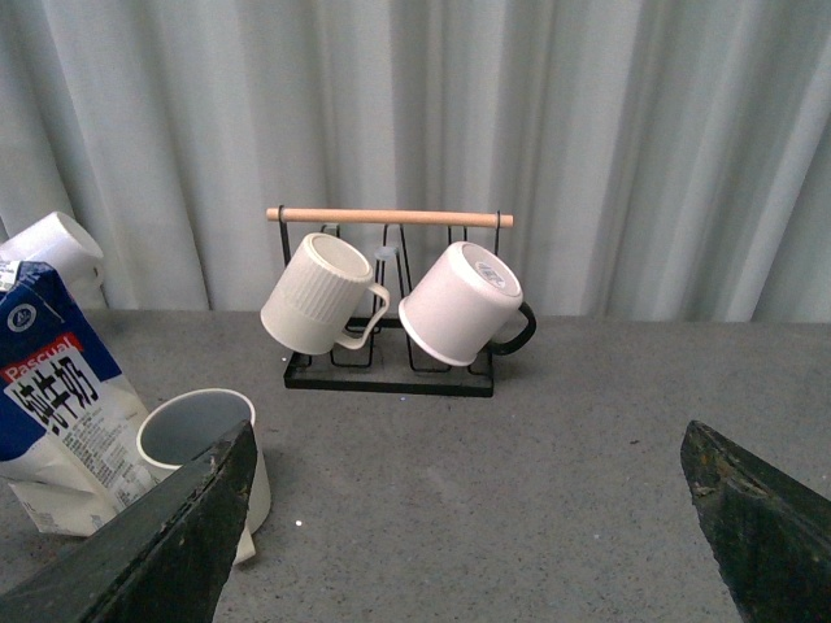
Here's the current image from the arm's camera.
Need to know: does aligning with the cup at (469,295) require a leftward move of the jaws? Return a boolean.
False
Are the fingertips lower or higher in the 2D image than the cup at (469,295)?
Lower
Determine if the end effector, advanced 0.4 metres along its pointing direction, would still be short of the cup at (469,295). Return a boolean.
False
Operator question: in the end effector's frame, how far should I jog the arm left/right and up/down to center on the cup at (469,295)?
Right by 0.038 metres, down by 0.142 metres
